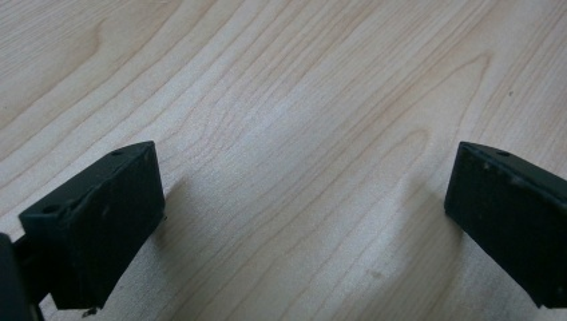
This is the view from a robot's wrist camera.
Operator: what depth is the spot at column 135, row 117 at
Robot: Approx. 0.106 m.
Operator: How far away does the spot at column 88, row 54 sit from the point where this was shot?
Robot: Approx. 0.117 m.
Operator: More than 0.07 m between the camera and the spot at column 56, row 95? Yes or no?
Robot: Yes.
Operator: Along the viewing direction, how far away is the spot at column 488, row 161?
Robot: Approx. 0.069 m.
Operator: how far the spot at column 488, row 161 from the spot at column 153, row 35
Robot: Approx. 0.128 m.
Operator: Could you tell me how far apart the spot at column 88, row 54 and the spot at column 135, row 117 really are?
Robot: Approx. 0.039 m.
